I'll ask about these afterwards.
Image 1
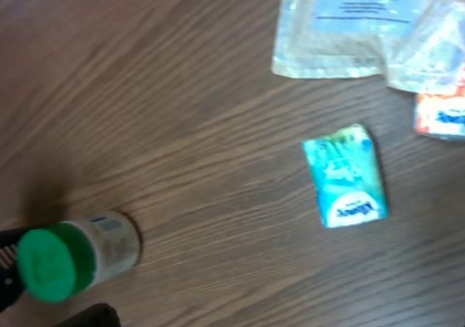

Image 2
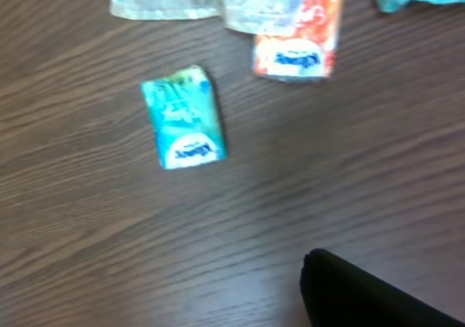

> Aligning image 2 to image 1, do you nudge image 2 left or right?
Right
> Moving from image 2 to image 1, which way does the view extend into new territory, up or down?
Up
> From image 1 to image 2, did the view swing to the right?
Yes
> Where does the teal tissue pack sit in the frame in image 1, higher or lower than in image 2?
Lower
